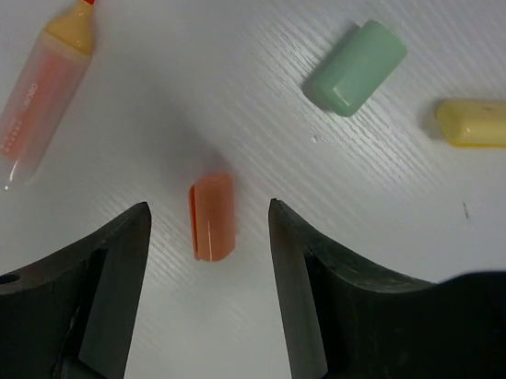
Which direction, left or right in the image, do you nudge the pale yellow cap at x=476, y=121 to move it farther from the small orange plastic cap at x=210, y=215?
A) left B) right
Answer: B
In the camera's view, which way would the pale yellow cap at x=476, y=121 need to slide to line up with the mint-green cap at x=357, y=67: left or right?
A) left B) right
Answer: A
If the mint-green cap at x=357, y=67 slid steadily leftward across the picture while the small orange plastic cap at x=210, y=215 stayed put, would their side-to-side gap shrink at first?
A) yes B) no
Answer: A
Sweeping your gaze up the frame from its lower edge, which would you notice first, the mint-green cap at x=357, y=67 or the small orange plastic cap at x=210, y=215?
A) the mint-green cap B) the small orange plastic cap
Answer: B
